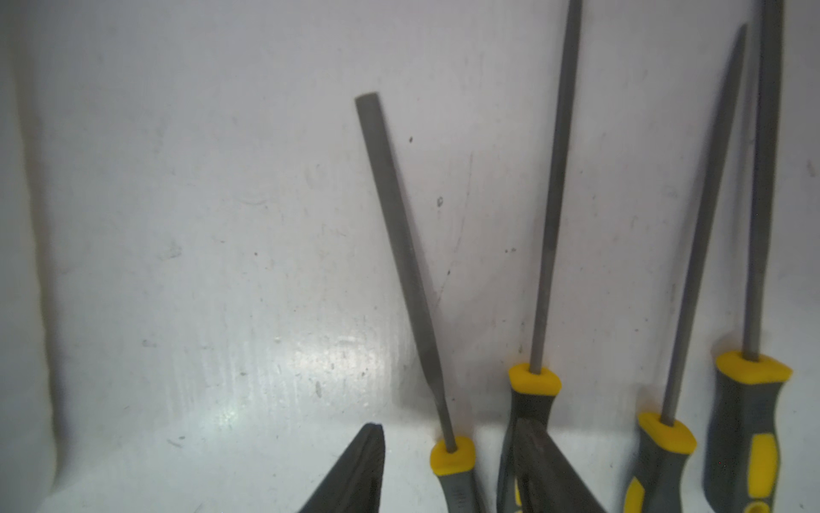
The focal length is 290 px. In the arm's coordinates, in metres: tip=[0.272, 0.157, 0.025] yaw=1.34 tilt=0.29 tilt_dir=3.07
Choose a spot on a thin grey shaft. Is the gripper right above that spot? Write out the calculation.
Thin grey shaft: at (721, 129)
Spot straight below the gripper: (422, 405)
Error right in the image ≈ 0.087 m
Error up in the image ≈ 0.089 m
Image right, in the arm's axes = (cos(yaw), sin(yaw)) = (cos(1.34), sin(1.34)) = (0.229, 0.973)
Image up, in the arm's axes = (-sin(yaw), cos(yaw)) = (-0.973, 0.229)
Move = error right · image right + error up · image up = 0.087 · (0.229, 0.973) + 0.089 · (-0.973, 0.229) = (-0.067, 0.105) m
Goal = tip + move = (0.272, 0.157) + (-0.067, 0.105) = (0.205, 0.262) m
Length of the move = √((-0.067)² + 0.105²) = 0.125 m
Lined up (within 0.02 m)? 0.125 ≥ 0.02, so no
